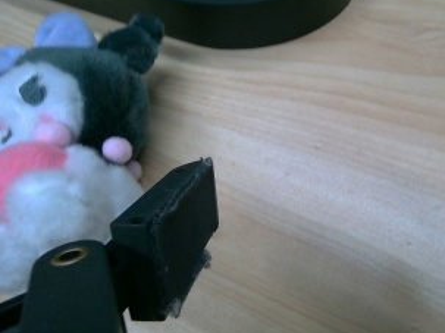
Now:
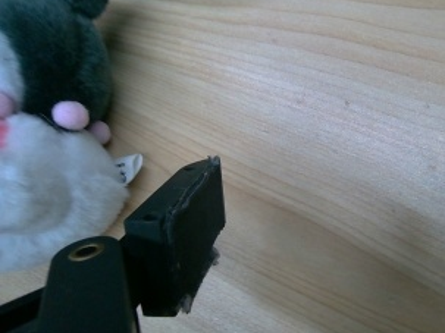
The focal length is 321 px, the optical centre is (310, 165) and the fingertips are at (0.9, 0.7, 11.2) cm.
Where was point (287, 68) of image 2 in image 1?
[304, 119]
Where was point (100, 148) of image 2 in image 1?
[136, 182]
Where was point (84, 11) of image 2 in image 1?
[136, 67]
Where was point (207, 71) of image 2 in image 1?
[232, 121]
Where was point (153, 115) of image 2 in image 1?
[181, 157]
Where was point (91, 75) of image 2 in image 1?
[137, 118]
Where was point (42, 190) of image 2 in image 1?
[96, 207]
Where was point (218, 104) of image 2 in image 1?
[241, 149]
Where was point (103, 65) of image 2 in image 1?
[146, 111]
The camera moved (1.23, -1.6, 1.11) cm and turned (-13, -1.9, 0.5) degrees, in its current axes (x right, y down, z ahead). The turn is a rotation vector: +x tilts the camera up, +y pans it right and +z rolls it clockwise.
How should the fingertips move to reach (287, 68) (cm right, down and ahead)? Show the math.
Match in image 1: (304, 119)
Lens distortion: small
With the camera's turn undone = (304, 119) rotated by (13, 1.9, -0.5) degrees = (314, 41)
Shift in x = 314 − 287 = 27 px
Pixels from centre = 314 − 310 = 4 px
Depth = (focal length × move right − pixels from centre × move ahead) / shift = (321 × 1.23 − 4 × 1.11) / 27 = (394.83 − 4.44) / 27 = 390.39 / 27 = 14.5 cm
Right of the camera = (x − centre x) × depth / focal length = (287 − 310) × 14.5 / 321 = -1.0 cm
Down from the camera = (y − centre y) × depth / focal length = (68 − 165) × 14.5 / 321 = -4.4 cm
Offset = (right, down, depth) − fingertips = (-1.0, -4.4, 14.5) − (0.9, 0.7, 11.2) = (-1.9, -5.1, 3.3) cm
Between the fingers? no
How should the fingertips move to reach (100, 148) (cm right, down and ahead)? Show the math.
Match in image 1: (136, 182)
Lens distortion: small
With the camera's turn undone = (136, 182) rotated by (13, 1.9, -0.5) degrees = (147, 110)
Shift in x = 147 − 100 = 47 px
Pixels from centre = 147 − 310 = -163 px
Depth = (focal length × move right − pixels from centre × move ahead) / shift = (321 × 1.23 − (-163) × 1.11) / 47 = (394.83 − (-180.93)) / 47 = 575.76 / 47 = 12.3 cm
Right of the camera ≈ -8.2 cm
Down from the camera ≈ -0.6 cm
Offset = (right, down, depth) − fingertips = (-8.2, -0.6, 12.3) − (0.9, 0.7, 11.2) = (-9.1, -1.3, 1.1) cm
Between the fingers? no
